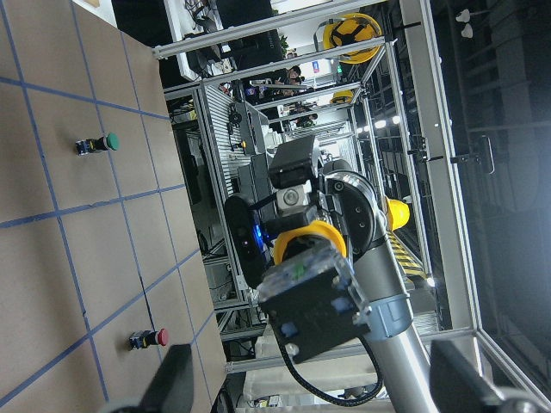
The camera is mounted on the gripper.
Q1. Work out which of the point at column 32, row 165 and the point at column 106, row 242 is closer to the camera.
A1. the point at column 32, row 165

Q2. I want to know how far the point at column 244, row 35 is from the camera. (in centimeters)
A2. 137.1cm

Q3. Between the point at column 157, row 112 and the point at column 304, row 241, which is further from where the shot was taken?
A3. the point at column 157, row 112

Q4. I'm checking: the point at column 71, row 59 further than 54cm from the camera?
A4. yep

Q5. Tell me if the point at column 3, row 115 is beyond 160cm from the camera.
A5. nope

